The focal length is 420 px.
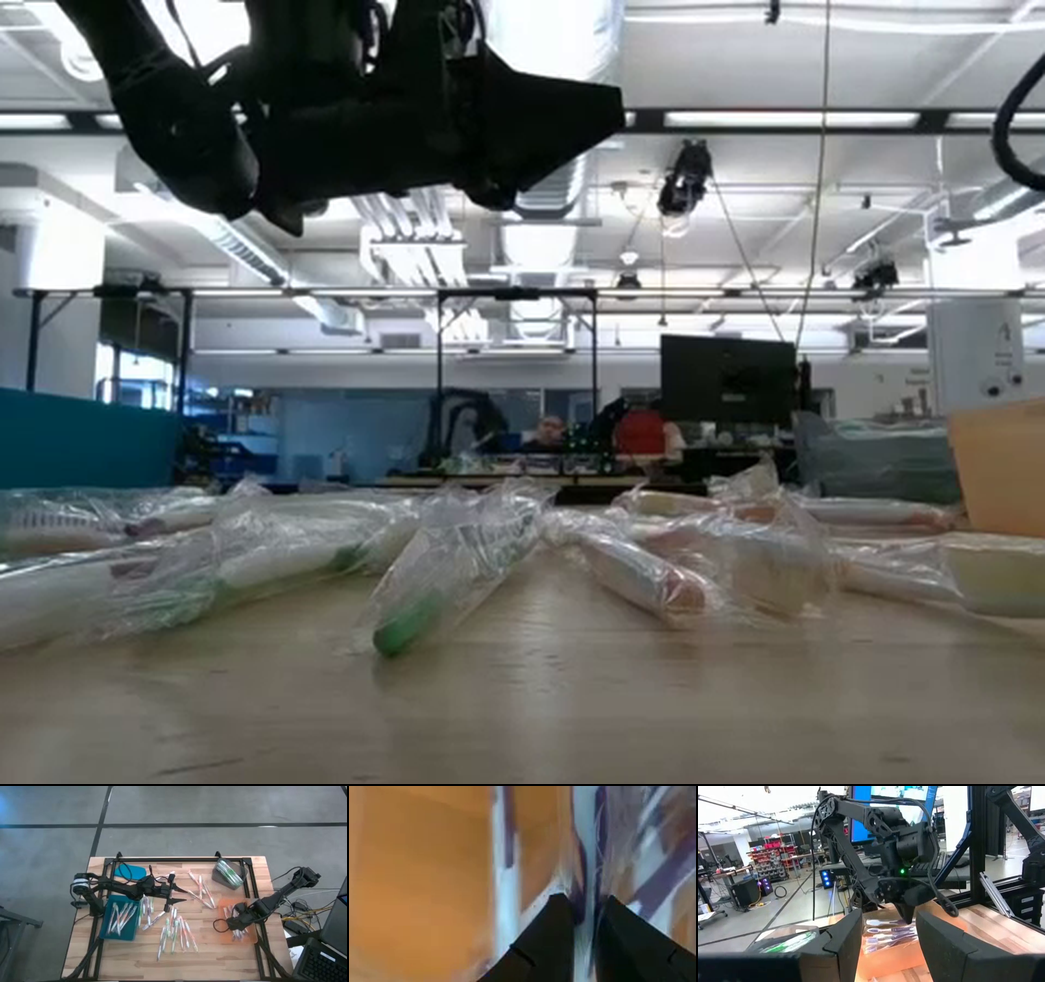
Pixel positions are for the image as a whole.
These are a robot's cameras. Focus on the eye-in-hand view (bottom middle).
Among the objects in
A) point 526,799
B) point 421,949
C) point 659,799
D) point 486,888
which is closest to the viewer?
point 659,799

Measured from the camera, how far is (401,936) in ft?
0.626

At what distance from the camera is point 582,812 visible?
124mm

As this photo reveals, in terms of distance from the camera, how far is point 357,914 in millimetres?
190

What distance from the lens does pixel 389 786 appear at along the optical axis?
159 mm

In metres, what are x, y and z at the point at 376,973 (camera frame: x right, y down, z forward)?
(-0.067, 0.041, 0.203)

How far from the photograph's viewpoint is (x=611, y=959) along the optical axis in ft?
0.273

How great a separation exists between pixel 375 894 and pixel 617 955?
0.131 metres

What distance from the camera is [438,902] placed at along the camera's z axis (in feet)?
0.587

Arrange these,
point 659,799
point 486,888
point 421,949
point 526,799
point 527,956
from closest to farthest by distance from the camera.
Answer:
1. point 527,956
2. point 659,799
3. point 526,799
4. point 486,888
5. point 421,949

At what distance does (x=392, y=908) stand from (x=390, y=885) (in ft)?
0.037

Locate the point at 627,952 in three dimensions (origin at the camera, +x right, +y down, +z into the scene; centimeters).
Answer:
(1.9, 1.2, 7.4)

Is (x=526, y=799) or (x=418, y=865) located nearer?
(x=526, y=799)

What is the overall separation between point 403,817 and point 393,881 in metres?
0.029

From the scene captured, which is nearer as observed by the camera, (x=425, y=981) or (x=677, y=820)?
(x=677, y=820)

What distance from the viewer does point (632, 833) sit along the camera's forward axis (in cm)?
12.8

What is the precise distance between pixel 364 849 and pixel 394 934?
4.0 cm

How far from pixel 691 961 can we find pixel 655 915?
0.074 meters

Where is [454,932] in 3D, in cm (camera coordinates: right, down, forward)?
(-2.9, 2.0, 18.5)

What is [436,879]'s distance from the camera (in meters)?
0.174

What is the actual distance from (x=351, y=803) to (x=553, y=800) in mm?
80

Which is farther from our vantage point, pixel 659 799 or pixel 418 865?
pixel 418 865

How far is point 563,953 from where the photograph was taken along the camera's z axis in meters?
0.074
